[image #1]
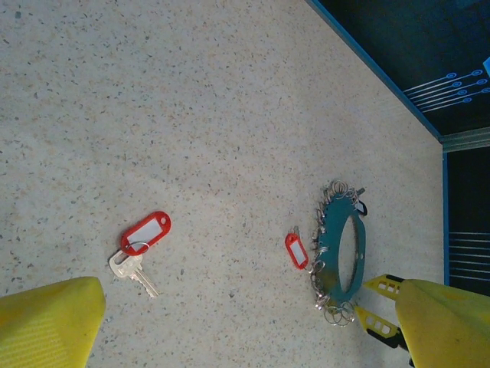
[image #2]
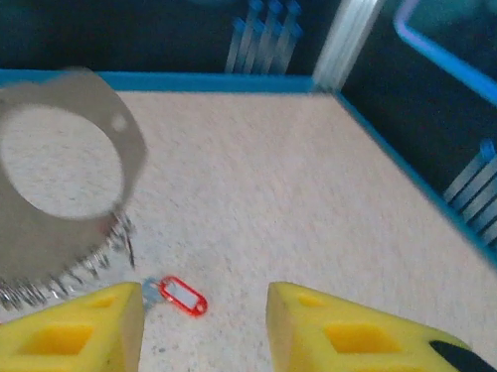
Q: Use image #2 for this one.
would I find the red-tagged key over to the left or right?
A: left
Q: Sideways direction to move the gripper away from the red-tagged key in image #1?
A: right
